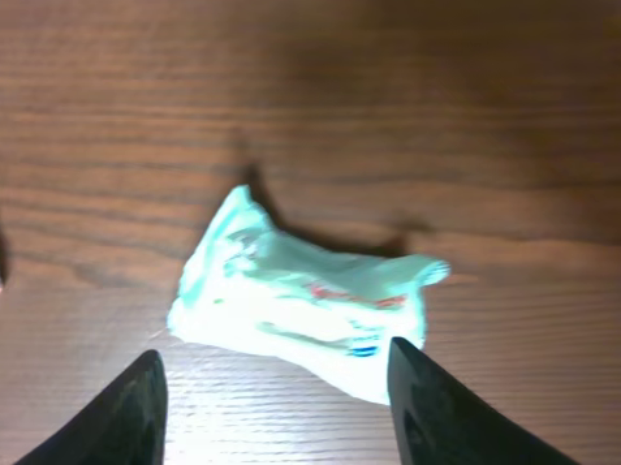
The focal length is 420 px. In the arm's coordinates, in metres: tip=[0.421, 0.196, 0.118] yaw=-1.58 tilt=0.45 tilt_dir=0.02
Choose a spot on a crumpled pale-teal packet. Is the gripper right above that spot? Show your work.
Crumpled pale-teal packet: pixel (301, 296)
Going straight down, the gripper lands at: (269, 313)
Gap right in the image ~ 0.013 m
Gap up in the image ~ 0.008 m
Image right, in the arm's axes = (cos(yaw), sin(yaw)) = (cos(-1.58), sin(-1.58)) = (-0.009, -1.000)
Image up, in the arm's axes = (-sin(yaw), cos(yaw)) = (1.000, -0.009)
Move = gap right * image right + gap up * image up = 0.013 * (-0.009, -1.000) + 0.008 * (1.000, -0.009) = (0.008, -0.013) m
Goal = tip + move = (0.421, 0.196) + (0.008, -0.013) = (0.429, 0.183) m
Distance to move = sqrt(0.008**2 + (-0.013)**2) = 0.015 m
Lined up (within 0.02 m)? 0.015 < 0.02, so yes
